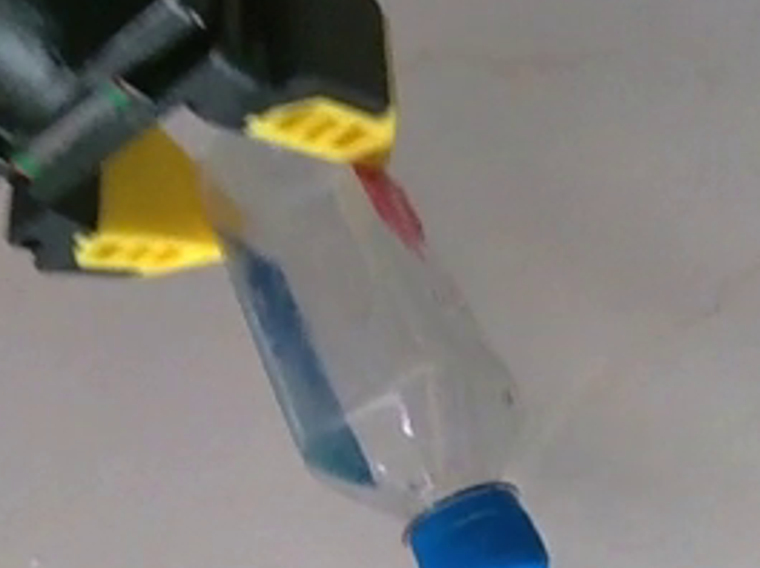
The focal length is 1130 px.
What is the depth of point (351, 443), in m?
0.29
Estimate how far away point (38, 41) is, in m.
0.25
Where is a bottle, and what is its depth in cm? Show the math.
Pixel: (397, 394)
Edge pixels: (281, 409), (476, 325)
Apparent span = sqrt((476 - 281)**2 + (409 - 325)**2) = 212 px
Physical span ~ 5.8 cm
Depth = focal length * physical span / apparent span = 1130 * 5.8 / 212 = 30.9 cm
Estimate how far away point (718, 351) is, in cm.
33.6
